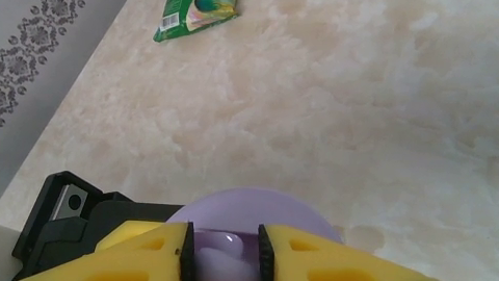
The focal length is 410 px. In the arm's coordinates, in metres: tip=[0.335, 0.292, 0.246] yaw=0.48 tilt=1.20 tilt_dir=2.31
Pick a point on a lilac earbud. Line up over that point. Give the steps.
Lilac earbud: pixel (224, 278)
Spot straight below the gripper: (230, 244)
Error right in the picture ~ -0.002 m
Error up in the picture ~ -0.008 m
Picture right, in the arm's axes = (cos(yaw), sin(yaw)) = (cos(0.48), sin(0.48)) = (0.887, 0.462)
Picture up, in the arm's axes = (-sin(yaw), cos(yaw)) = (-0.462, 0.887)
Move = error right * picture right + error up * picture up = -0.002 * (0.887, 0.462) + (-0.008) * (-0.462, 0.887) = (0.002, -0.008) m
New position = tip + move = (0.335, 0.292) + (0.002, -0.008) = (0.337, 0.284) m
Distance to move = sqrt(0.002**2 + (-0.008)**2) = 0.008 m
Lined up already (within 0.02 m)? 0.008 < 0.02, so yes
